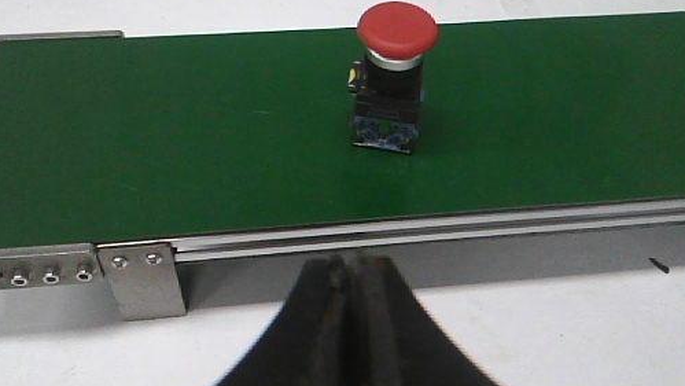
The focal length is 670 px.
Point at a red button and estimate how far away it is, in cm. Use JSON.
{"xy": [398, 30], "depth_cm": 31.8}
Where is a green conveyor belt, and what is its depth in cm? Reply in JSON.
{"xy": [103, 140], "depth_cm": 35.8}
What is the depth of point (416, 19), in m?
0.32
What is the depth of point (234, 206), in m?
0.33
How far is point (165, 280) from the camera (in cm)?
34.2
